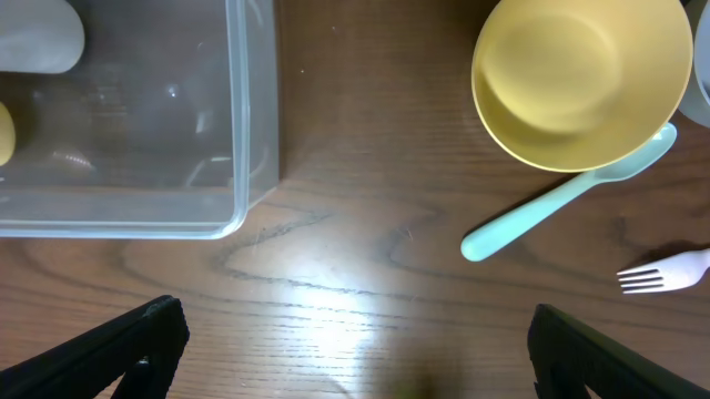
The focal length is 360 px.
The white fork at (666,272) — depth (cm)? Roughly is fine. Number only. 26
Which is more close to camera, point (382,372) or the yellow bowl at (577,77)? yellow bowl at (577,77)
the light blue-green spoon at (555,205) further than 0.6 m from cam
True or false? False
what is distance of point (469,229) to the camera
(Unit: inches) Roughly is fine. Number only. 11
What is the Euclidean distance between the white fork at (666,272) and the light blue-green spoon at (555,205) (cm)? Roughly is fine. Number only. 9
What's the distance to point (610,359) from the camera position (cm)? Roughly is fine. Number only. 7
